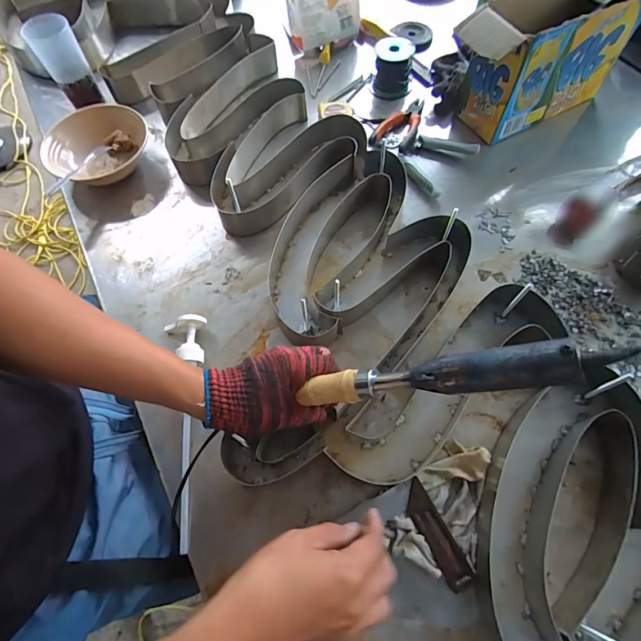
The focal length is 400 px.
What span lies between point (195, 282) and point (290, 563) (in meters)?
0.398

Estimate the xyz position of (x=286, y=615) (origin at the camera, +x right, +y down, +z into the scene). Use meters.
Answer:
(-0.024, 0.205, 0.275)

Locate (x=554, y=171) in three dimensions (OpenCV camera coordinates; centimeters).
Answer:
(38.6, -24.7, 65.4)

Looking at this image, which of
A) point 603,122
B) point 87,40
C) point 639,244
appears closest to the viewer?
point 639,244

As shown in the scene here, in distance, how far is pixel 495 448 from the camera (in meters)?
0.459

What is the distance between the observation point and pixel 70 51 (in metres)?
0.664

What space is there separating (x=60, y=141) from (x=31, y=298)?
17.56 inches

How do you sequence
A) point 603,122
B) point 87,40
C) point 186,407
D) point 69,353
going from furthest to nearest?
1. point 87,40
2. point 603,122
3. point 186,407
4. point 69,353

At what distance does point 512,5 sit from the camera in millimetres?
597

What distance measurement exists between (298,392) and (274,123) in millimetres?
512

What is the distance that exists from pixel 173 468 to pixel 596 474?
0.488 m

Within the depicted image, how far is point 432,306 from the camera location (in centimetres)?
54.9

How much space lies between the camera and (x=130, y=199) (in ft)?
2.132

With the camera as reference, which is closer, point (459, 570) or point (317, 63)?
point (459, 570)

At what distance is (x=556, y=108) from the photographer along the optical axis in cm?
68.8

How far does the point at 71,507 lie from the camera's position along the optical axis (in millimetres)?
406

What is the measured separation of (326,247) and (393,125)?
273 mm

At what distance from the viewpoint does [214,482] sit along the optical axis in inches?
18.14

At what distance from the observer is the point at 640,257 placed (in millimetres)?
532

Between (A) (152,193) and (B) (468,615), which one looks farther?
(A) (152,193)

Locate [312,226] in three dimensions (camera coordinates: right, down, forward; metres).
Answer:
(-0.012, -0.144, 0.610)

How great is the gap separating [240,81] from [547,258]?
62.3cm

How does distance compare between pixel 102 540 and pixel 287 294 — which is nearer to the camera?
pixel 102 540
